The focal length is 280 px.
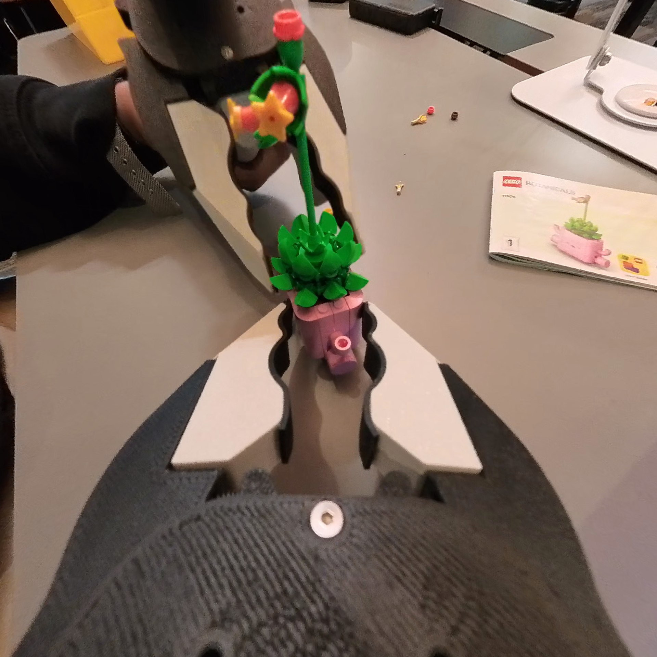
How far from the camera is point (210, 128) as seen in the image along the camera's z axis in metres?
0.139

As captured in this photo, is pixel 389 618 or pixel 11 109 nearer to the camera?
pixel 389 618

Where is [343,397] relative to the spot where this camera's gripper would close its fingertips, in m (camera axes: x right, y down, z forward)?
(0.009, 0.056, 0.013)

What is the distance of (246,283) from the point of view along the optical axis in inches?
8.27

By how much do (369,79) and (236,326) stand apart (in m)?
0.375

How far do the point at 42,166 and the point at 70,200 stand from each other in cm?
2.6

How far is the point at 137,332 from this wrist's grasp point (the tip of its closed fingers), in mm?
142

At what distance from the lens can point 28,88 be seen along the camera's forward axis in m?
0.199

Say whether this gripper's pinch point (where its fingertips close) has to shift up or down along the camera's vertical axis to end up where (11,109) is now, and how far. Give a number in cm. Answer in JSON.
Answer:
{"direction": "up", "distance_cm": 13.7}

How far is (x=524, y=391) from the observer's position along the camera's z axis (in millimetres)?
162

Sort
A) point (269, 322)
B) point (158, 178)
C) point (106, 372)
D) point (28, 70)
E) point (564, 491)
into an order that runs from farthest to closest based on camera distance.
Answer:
point (28, 70) > point (158, 178) > point (106, 372) > point (564, 491) > point (269, 322)

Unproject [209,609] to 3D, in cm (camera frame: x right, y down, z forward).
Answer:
(-1.7, 4.1, 4.0)

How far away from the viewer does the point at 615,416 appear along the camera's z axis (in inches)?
6.04

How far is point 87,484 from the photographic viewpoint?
15.0cm

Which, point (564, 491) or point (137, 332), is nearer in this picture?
point (564, 491)

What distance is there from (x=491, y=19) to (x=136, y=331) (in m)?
0.656

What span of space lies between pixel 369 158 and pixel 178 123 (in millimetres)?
194

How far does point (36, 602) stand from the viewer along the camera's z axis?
0.420ft

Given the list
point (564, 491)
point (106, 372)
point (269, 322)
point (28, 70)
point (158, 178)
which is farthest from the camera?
point (28, 70)

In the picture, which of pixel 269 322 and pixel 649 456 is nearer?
pixel 269 322

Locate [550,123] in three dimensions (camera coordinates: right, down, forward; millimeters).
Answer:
(232, -214, 288)

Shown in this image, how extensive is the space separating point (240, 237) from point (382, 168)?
190mm

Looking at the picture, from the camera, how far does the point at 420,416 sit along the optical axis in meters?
0.074

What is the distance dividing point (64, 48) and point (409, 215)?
0.657 metres

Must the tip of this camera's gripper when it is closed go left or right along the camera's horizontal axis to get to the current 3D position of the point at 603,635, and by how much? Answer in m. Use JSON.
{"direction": "right", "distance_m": 0.041}

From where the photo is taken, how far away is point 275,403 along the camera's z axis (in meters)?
0.077

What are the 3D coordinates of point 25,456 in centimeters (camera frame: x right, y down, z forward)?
(-17.5, 7.4, 15.9)
